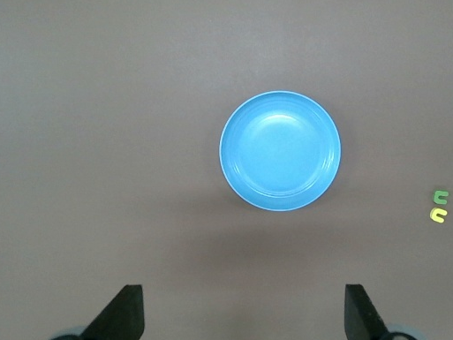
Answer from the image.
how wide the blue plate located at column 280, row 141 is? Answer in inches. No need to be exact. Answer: 8 in
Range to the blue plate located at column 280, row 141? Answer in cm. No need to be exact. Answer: 58 cm
